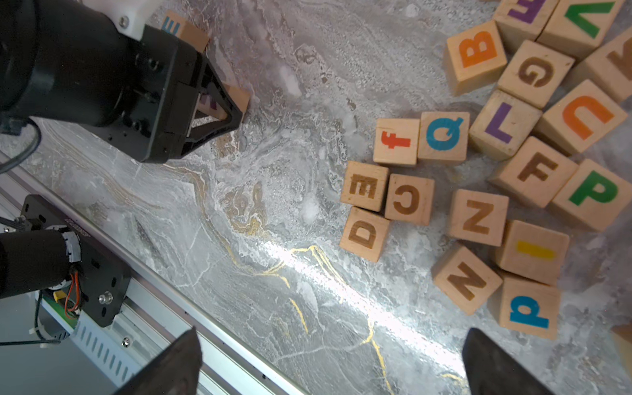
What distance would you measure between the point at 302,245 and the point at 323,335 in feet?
0.24

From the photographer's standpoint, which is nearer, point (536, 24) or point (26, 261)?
point (536, 24)

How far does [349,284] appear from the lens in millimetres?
225

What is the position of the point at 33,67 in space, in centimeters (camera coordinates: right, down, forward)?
(-11.6, -5.0, 11.5)

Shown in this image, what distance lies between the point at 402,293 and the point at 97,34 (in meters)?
0.24

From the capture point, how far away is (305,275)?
0.24 m

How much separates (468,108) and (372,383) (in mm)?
215

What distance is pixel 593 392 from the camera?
0.17 m

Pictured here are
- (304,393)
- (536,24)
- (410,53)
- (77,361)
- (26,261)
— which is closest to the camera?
(536,24)

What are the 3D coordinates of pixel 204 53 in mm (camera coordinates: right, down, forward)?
(-115, -140, 282)

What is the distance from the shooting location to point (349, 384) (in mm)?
224

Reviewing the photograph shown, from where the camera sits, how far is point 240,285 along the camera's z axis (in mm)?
263

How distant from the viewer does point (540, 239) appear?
0.15 m

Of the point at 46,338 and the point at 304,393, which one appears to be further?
the point at 46,338

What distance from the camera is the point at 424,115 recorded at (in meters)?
0.18

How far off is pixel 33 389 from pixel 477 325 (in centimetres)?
53.5

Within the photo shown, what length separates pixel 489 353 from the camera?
7.8 cm

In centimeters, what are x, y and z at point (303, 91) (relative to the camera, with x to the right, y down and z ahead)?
(-1.1, -9.0, 24.1)

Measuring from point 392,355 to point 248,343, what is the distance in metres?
0.13

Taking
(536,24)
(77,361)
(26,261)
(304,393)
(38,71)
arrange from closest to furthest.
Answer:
(38,71), (536,24), (304,393), (26,261), (77,361)

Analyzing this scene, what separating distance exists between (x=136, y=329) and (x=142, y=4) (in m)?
0.30

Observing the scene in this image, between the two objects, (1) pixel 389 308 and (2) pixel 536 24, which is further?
(1) pixel 389 308

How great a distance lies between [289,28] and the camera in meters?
0.25
